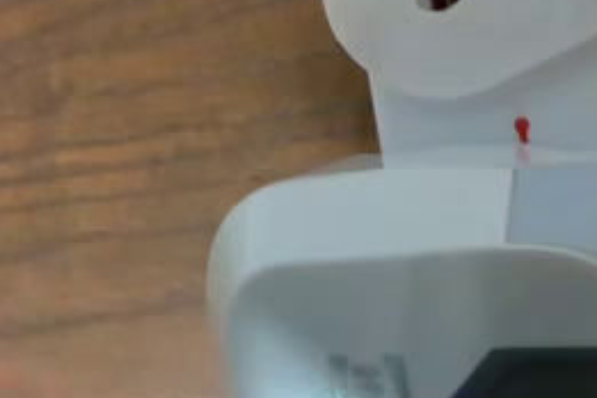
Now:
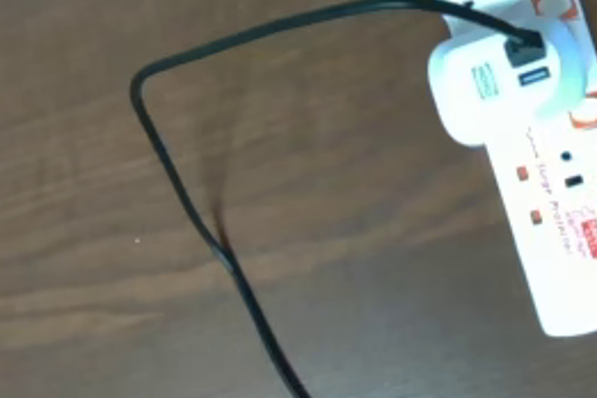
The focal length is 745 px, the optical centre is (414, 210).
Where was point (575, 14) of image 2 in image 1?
out of view
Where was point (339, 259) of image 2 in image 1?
out of view
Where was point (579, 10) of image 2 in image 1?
out of view
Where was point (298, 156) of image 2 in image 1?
[34, 279]
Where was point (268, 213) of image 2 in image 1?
out of view
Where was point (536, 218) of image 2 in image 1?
out of view
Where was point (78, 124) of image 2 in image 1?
out of view
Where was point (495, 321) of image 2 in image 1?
out of view
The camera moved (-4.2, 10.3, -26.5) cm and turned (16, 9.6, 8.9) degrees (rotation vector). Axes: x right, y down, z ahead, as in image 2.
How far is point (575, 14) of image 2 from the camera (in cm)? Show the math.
Match in image 1: out of view, so can't triangulate
Estimated depth: about 36.6 cm
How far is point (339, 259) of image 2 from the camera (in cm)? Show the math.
Match in image 1: out of view, so can't triangulate
Estimated depth: about 40.0 cm
